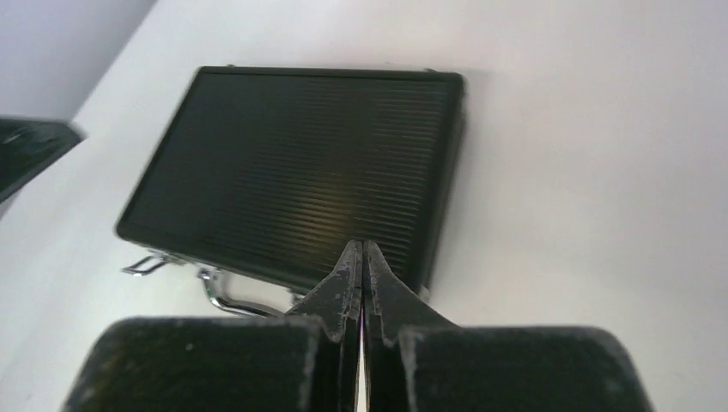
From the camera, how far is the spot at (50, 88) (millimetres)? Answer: 563
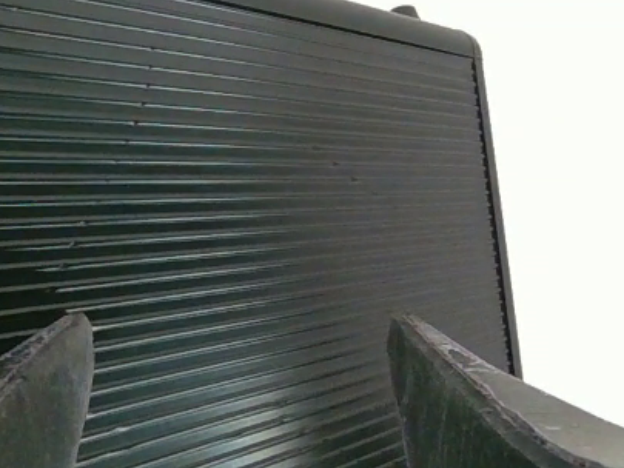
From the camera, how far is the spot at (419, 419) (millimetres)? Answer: 127
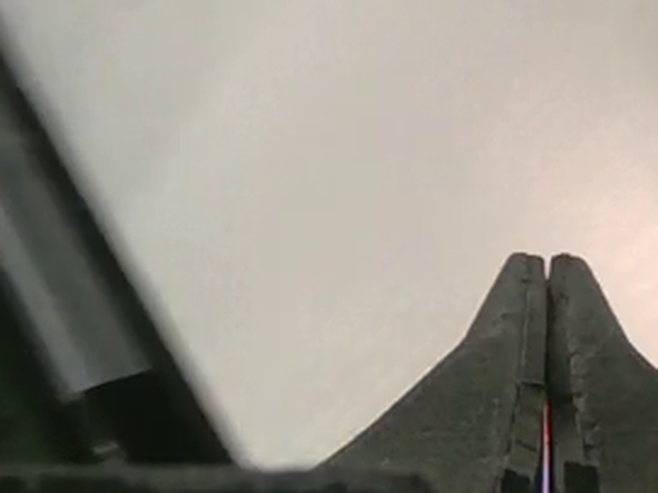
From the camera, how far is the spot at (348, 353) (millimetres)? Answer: 238
